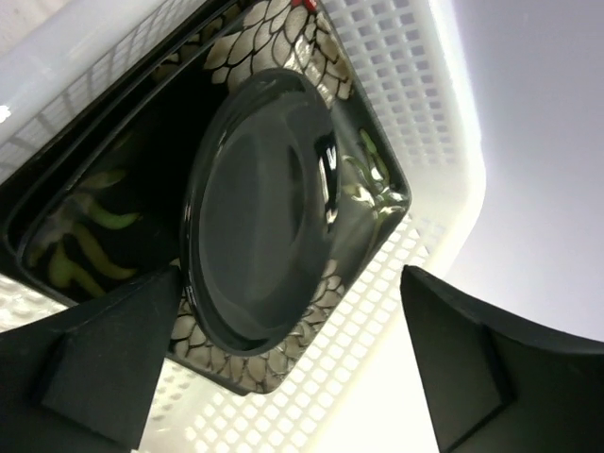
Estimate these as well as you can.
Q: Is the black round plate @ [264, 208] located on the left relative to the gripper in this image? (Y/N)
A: Y
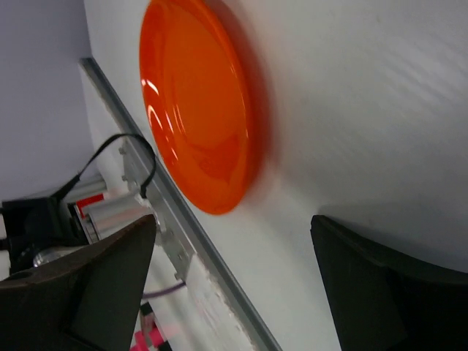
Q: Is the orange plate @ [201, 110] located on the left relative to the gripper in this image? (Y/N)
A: Y
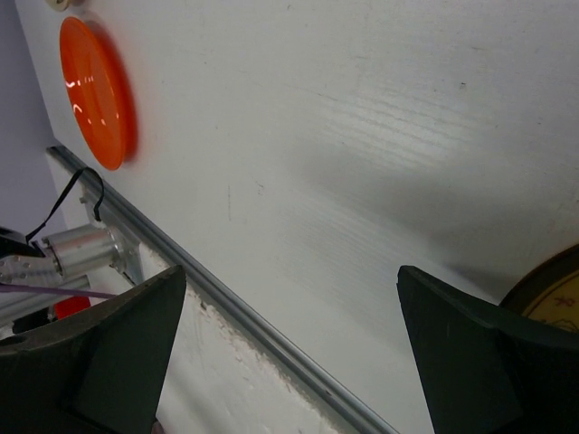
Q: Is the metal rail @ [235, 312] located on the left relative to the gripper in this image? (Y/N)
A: Y
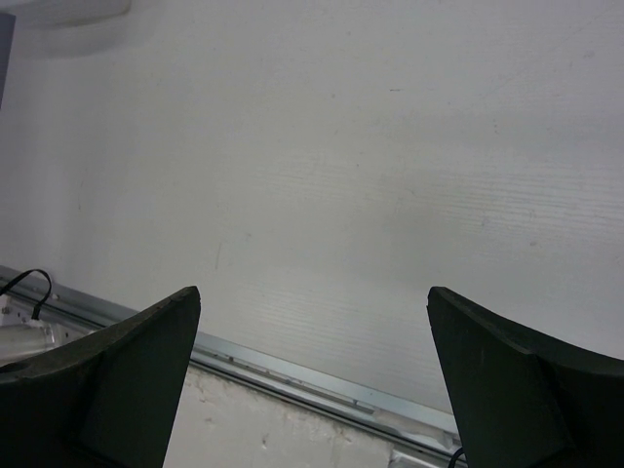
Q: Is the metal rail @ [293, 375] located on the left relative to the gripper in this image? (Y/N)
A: Y
